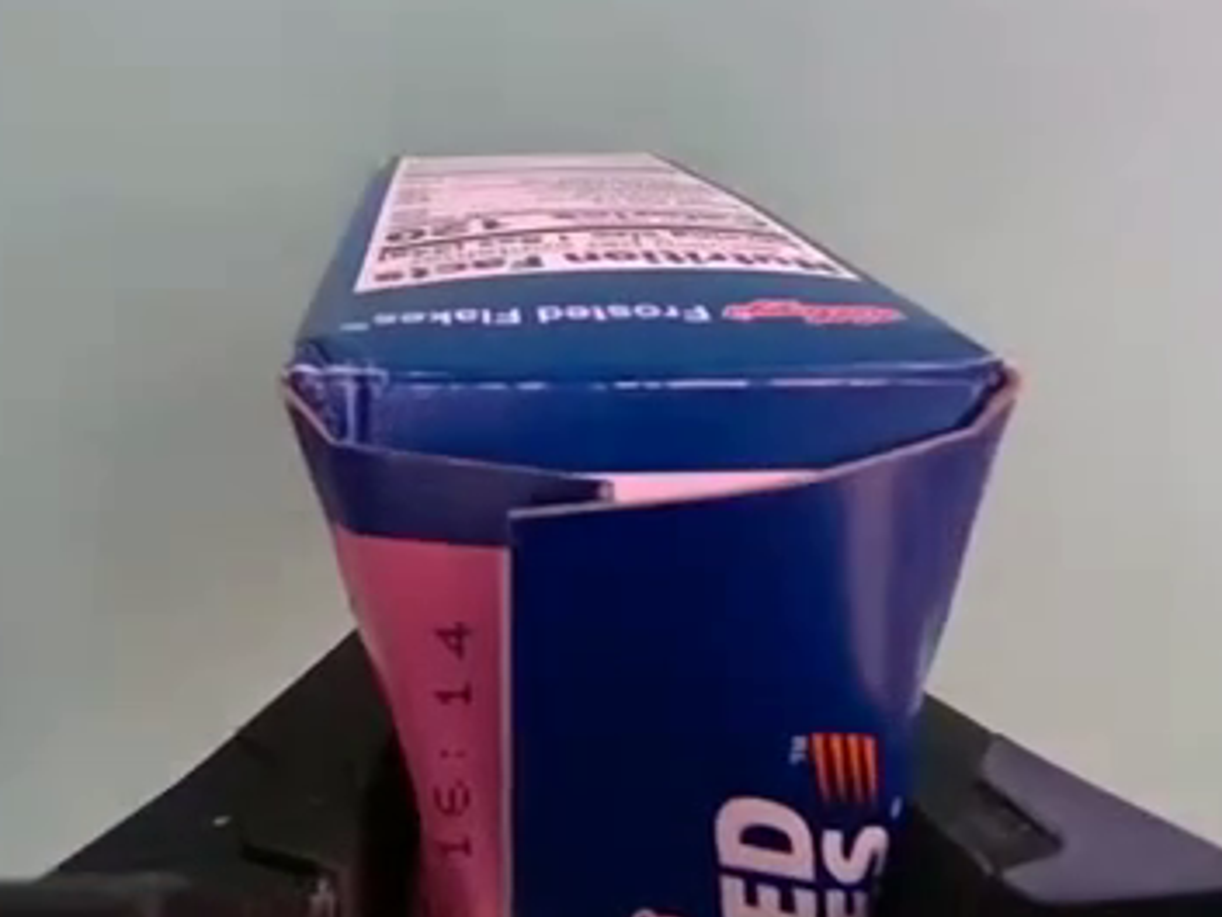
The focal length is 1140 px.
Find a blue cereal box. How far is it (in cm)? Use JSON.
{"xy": [661, 571], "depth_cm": 6.0}
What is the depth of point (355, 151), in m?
0.196
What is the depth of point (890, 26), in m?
0.199
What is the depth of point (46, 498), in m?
0.201
